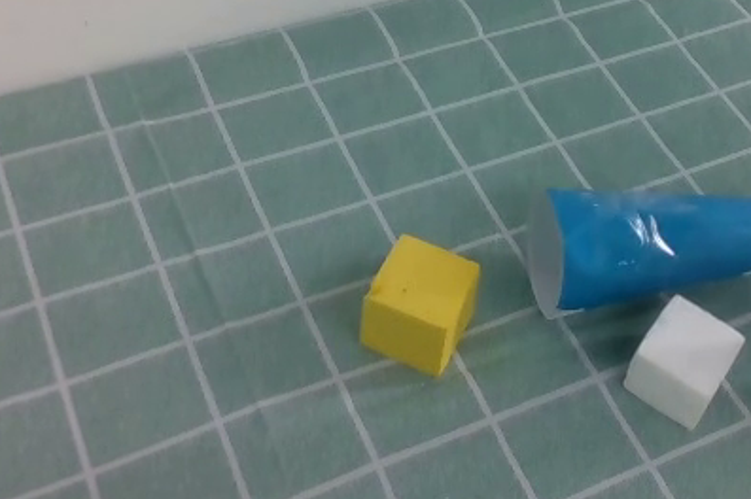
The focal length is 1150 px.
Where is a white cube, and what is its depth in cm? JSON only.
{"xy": [687, 354], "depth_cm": 44.8}
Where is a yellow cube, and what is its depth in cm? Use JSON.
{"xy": [417, 310], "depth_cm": 44.0}
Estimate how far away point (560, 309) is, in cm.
47.7
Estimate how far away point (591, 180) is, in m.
0.545
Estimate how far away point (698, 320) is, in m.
0.460
